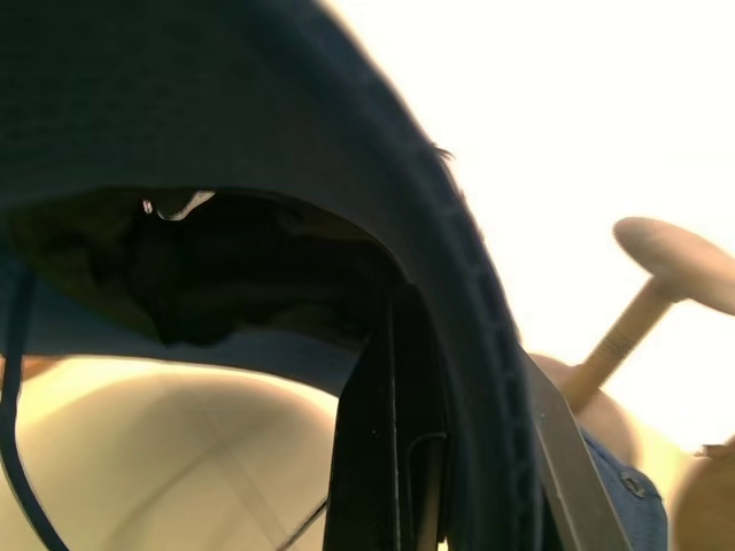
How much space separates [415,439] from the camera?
62 millimetres

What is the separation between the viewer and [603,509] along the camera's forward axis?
59 mm

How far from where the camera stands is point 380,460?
0.197ft

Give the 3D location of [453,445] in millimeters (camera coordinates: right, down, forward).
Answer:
(13, 23, 62)

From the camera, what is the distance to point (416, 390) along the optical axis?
0.219 ft

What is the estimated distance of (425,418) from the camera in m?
0.064

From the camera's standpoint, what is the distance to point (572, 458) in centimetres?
6.2

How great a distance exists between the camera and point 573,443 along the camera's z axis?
6.4 cm

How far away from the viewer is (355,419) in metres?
0.065

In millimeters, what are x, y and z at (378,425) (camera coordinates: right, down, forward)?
(2, 21, 63)

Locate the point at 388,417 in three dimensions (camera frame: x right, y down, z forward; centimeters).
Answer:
(0.4, 2.0, 6.4)

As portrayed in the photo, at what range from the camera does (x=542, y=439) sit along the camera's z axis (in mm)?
62
